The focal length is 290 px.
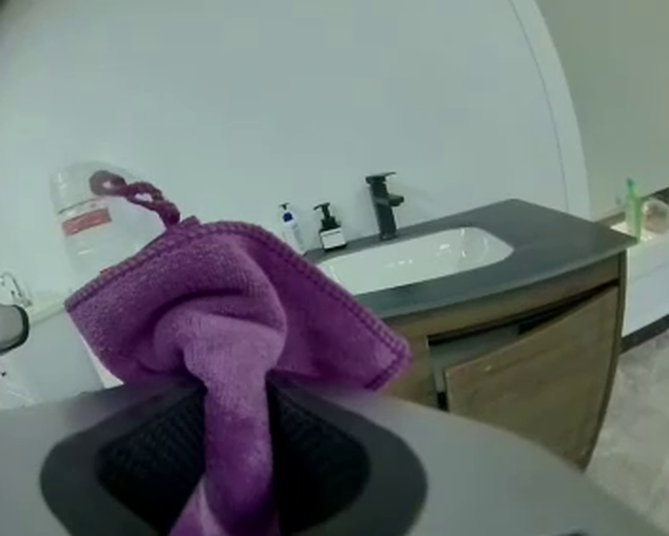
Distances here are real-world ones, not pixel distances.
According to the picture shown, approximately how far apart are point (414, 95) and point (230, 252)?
91.8 centimetres

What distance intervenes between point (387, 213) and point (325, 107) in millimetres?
377

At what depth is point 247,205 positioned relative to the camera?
941mm

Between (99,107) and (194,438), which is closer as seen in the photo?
(194,438)

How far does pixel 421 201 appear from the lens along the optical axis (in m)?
0.909

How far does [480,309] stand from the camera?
1.608 feet

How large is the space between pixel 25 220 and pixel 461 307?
210.3 cm

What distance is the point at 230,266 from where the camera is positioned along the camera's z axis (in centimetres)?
9.1

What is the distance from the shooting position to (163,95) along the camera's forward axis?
0.813 metres

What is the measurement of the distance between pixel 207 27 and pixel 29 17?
1.317 meters

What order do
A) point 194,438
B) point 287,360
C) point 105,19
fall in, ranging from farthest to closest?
point 105,19 > point 287,360 > point 194,438

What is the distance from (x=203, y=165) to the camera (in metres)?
0.900

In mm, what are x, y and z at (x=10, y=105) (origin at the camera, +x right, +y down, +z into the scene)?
(-1822, -950, 792)

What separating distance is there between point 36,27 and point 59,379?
203.4 cm

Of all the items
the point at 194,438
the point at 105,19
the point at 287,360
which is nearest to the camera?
the point at 194,438

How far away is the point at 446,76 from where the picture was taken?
779 millimetres

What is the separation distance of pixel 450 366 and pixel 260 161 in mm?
778

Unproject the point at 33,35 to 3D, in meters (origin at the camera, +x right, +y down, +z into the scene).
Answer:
(-1.520, -1.277, 0.658)

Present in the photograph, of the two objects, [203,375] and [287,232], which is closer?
[203,375]

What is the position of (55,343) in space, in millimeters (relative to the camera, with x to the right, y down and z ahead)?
(-1434, 478, 1053)

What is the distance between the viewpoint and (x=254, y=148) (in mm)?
874

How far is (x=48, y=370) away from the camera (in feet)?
3.257

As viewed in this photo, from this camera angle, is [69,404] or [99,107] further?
[99,107]
